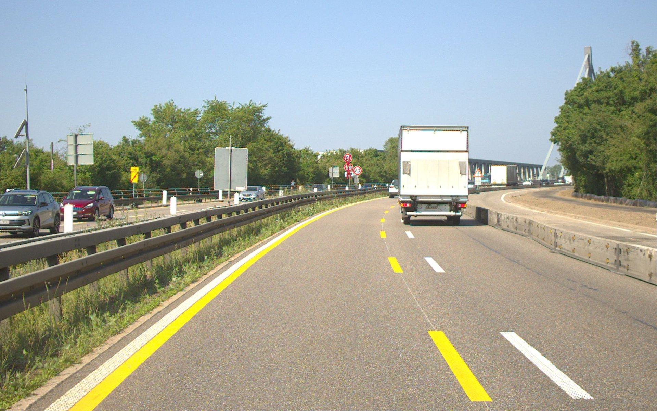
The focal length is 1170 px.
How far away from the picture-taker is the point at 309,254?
77.8 ft

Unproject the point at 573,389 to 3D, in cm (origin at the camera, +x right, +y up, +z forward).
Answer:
(183, -139, 867)

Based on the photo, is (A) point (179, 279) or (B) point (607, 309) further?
(A) point (179, 279)

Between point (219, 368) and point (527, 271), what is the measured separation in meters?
11.3

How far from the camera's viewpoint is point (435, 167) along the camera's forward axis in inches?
1525

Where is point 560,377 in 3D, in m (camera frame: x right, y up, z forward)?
(1.84, -1.38, 9.22)

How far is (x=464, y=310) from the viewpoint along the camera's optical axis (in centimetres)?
1391

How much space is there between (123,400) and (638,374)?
4108 millimetres

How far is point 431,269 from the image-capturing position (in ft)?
65.9

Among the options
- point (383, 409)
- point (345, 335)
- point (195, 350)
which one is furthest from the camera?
point (345, 335)

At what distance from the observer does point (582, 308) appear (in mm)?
14176

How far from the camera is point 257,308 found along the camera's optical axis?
45.9 feet

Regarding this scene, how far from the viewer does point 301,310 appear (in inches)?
542

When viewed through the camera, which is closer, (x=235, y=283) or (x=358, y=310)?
(x=358, y=310)

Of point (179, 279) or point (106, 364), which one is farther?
point (179, 279)

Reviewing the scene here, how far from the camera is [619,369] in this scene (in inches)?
377

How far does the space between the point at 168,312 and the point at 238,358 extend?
3.58 m

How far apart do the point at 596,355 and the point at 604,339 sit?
40.0 inches

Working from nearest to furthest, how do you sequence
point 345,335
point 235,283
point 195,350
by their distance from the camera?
point 195,350 < point 345,335 < point 235,283

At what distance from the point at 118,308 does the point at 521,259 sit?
11.3 m

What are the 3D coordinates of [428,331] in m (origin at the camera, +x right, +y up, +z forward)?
(1.04, -1.31, 11.93)

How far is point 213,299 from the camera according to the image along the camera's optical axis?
49.0 ft

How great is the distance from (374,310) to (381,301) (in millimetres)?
908
